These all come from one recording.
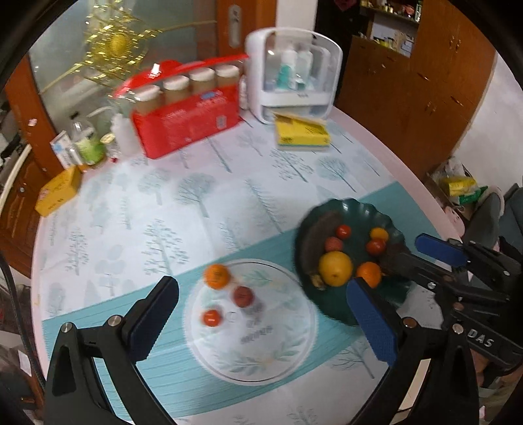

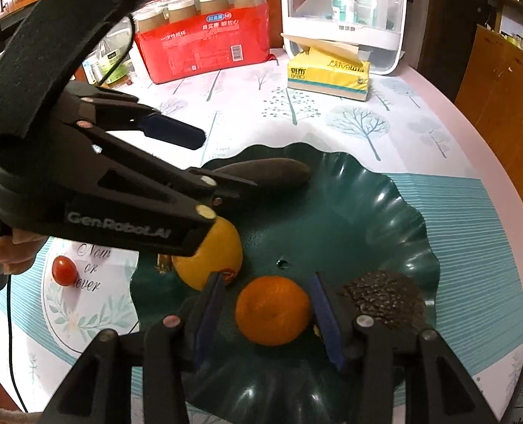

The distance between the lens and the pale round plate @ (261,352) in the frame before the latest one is 24.9 cm.
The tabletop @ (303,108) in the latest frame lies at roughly 31.0 cm from the camera.
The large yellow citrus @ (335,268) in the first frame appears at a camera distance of 27.3 cm.
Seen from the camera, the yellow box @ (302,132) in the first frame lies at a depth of 44.7 cm.
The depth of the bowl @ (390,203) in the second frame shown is 18.0 cm.
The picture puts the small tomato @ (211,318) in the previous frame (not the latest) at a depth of 25.5 cm.
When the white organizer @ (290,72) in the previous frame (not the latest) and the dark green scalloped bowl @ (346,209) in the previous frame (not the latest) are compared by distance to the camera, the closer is the dark green scalloped bowl.
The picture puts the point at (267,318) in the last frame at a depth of 11.7 cm.
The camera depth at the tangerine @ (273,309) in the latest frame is 11.8 cm.
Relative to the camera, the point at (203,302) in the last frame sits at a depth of 8.9 cm.
